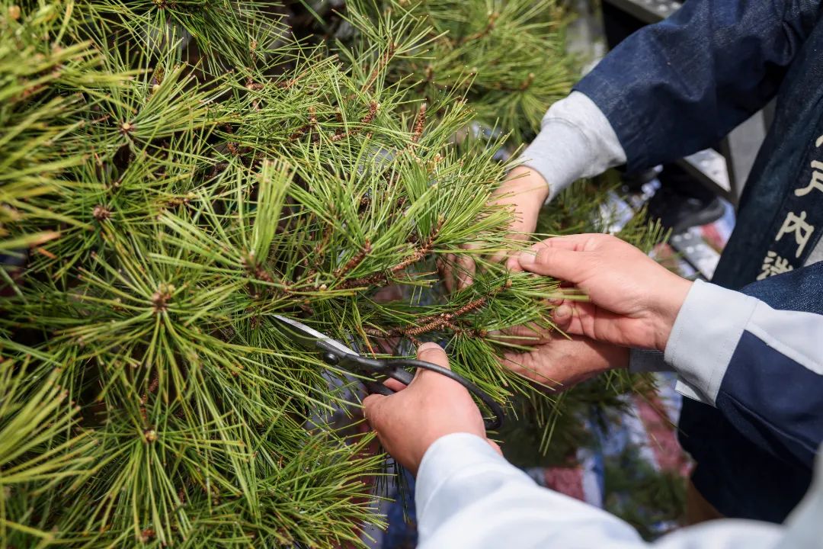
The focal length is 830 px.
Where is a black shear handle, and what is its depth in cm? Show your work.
Position in the image: (408, 377)
Edge pixels: (358, 357), (501, 408)
Apparent size = √((501 - 358)² + (408 - 357)²) = 152 px
Real size ≈ 11.7 cm
Depth = focal length × real size / apparent size = 830 × 11.7 / 152 = 63.9 cm
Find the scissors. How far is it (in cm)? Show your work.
Position in the image: (379, 365)
Edge pixels: (274, 316), (501, 408)
Apparent size = √((501 - 274)² + (408 - 316)²) = 245 px
Real size ≈ 18.6 cm
Depth = focal length × real size / apparent size = 830 × 18.6 / 245 = 63.0 cm
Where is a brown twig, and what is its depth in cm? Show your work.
Position in the image: (446, 319)
Edge pixels: (383, 337), (510, 286)
Apparent size = √((510 - 383)² + (337 - 286)²) = 137 px
Real size ≈ 11.0 cm
Depth = focal length × real size / apparent size = 830 × 11.0 / 137 = 66.6 cm
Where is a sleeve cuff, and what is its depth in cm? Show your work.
Position in the image: (707, 338)
Edge pixels: (687, 396), (723, 289)
Apparent size = √((723 - 687)² + (396 - 289)²) = 113 px
Real size ≈ 9.5 cm
Depth = focal length × real size / apparent size = 830 × 9.5 / 113 = 69.8 cm
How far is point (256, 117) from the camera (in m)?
0.629
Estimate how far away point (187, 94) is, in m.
0.593
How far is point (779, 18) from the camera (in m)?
0.893
